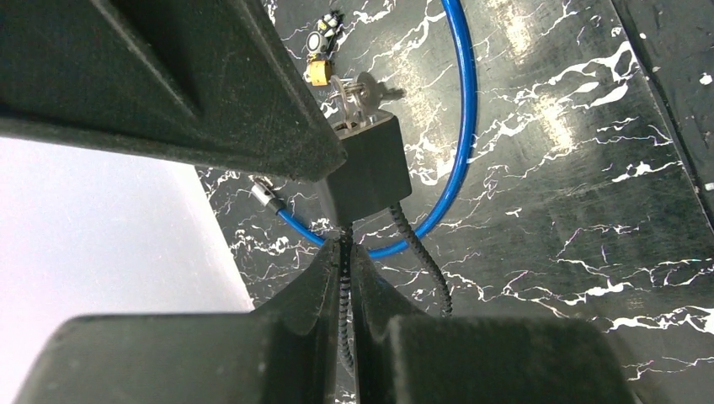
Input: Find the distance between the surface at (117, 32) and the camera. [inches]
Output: That's 2.6 inches.
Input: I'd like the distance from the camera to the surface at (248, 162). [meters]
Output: It's roughly 0.084 meters from the lens.
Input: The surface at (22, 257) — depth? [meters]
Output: Around 0.550 meters.
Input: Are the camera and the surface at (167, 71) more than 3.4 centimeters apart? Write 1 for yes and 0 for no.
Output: 1
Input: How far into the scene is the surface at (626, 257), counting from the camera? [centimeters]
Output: Approximately 31.2 centimeters.
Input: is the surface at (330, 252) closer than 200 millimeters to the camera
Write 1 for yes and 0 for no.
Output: 1
